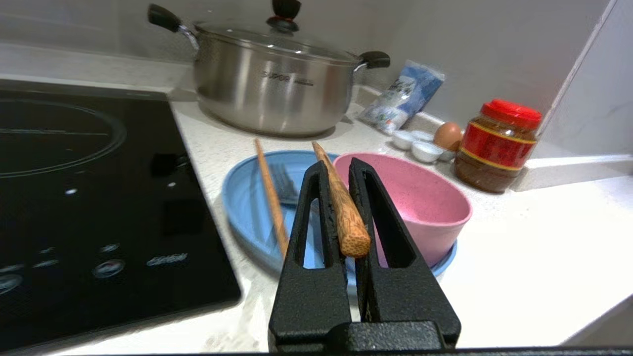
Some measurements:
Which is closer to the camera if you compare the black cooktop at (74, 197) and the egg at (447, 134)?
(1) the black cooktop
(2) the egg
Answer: 1
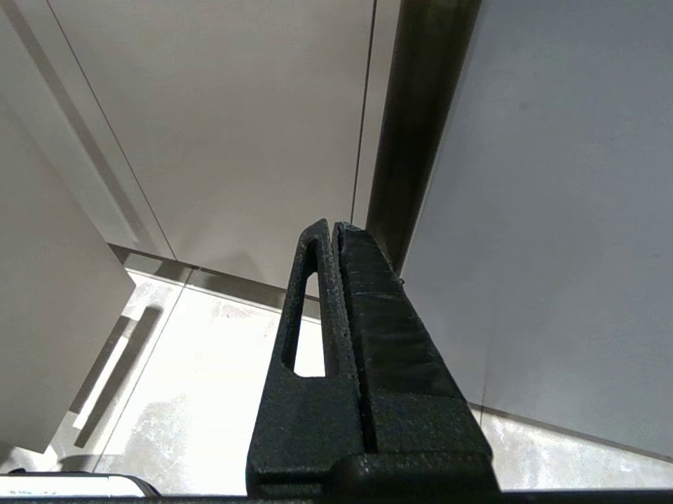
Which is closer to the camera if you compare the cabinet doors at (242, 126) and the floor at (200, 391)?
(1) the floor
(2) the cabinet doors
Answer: 2
